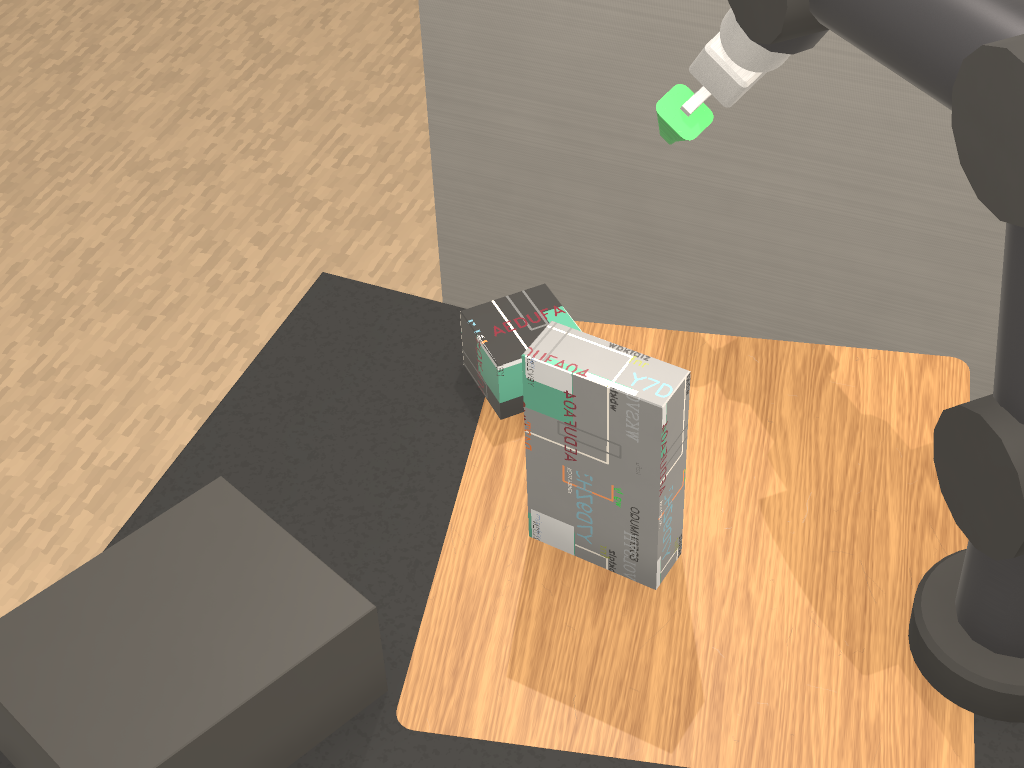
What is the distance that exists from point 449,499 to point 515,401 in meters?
0.095

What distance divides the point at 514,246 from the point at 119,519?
1.032 metres

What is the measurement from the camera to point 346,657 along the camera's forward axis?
40.11 inches

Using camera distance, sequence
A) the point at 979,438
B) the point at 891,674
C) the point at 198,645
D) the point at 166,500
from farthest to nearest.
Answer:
the point at 166,500 > the point at 891,674 > the point at 198,645 > the point at 979,438

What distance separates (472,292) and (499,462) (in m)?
0.455

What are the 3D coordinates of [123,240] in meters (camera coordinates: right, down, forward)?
(-0.646, -0.239, 2.858)

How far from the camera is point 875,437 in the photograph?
1218mm

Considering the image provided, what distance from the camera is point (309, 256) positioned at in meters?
2.810

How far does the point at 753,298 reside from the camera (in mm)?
1508

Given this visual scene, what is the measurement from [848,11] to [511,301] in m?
0.371

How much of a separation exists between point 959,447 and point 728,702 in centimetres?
22.1

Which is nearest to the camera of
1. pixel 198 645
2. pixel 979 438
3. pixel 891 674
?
pixel 979 438

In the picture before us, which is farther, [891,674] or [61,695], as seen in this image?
[891,674]

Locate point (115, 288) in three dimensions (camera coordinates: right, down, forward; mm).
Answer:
(-638, -154, 2767)

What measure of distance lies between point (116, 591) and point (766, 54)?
0.544m

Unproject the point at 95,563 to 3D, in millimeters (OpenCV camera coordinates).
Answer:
(-254, 109, 1047)

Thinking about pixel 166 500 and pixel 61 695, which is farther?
pixel 166 500

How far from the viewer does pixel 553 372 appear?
1041 millimetres

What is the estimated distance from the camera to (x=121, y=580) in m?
1.036

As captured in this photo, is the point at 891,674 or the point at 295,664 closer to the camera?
the point at 295,664

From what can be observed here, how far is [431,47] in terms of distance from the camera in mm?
1470

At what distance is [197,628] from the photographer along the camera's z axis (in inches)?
39.64

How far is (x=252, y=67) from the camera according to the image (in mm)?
3230
